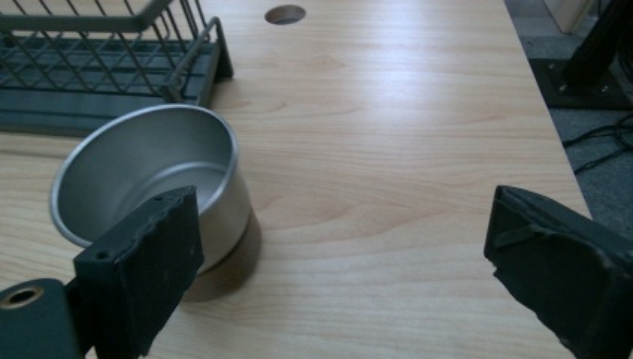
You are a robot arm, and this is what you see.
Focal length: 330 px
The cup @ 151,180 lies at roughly 7 in from the camera.
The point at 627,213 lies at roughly 37 in from the camera.
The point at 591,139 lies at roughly 44 in from the camera.
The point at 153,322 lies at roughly 3 in from the camera.
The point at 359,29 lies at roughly 14 in from the camera.
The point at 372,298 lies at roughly 7 in from the camera.
